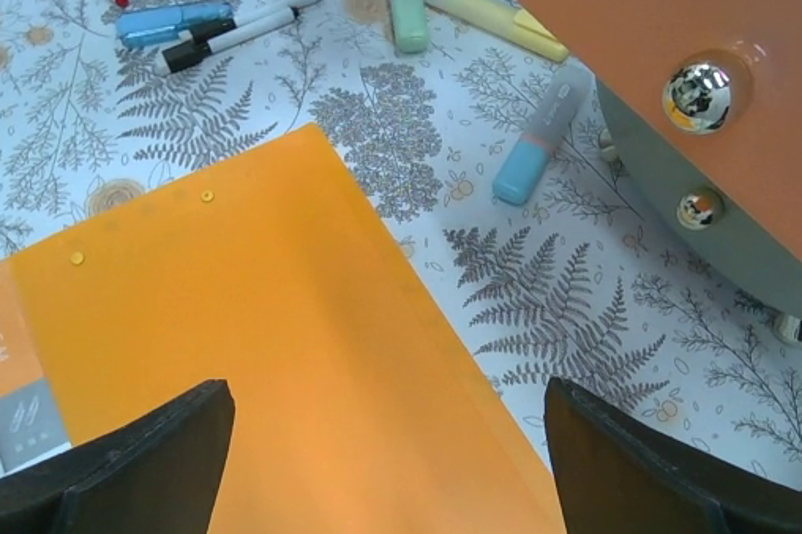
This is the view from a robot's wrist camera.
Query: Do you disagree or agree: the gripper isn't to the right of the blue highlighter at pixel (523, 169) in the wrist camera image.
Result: agree
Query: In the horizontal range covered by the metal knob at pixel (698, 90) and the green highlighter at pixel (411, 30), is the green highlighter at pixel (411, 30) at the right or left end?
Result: left
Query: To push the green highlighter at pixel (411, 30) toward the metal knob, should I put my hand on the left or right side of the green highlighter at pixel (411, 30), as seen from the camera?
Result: left
